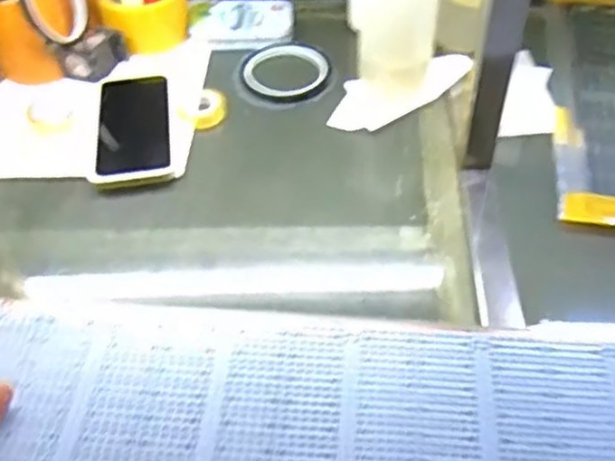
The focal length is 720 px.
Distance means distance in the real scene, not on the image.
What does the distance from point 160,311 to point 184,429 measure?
102 millimetres

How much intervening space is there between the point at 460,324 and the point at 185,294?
21.5 cm

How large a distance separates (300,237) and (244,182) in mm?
80

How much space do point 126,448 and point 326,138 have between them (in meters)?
0.336

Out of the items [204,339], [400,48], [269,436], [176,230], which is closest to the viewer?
[269,436]

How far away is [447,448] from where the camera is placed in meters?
0.480

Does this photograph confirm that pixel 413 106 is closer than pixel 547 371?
No

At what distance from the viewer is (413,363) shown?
52.2 cm

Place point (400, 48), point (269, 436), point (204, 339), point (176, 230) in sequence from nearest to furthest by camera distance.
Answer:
point (269, 436)
point (204, 339)
point (176, 230)
point (400, 48)

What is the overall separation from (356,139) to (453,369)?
0.258 m

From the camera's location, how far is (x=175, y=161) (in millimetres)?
663

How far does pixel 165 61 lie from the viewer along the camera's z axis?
2.507 ft

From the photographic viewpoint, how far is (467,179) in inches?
25.49

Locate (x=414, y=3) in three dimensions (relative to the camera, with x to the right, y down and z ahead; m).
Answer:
(0.099, -0.210, 0.661)

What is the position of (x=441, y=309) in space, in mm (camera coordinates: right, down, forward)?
(104, 61, 557)

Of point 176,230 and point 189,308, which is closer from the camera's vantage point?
point 189,308

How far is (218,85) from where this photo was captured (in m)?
0.737

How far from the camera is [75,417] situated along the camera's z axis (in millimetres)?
504

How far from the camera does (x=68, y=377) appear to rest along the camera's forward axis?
52.6 centimetres

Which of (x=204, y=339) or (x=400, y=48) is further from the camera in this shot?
(x=400, y=48)

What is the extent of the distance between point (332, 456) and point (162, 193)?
0.945 ft

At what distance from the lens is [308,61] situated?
0.741 metres

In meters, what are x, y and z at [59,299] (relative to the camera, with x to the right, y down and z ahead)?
(-0.197, 0.055, 0.578)
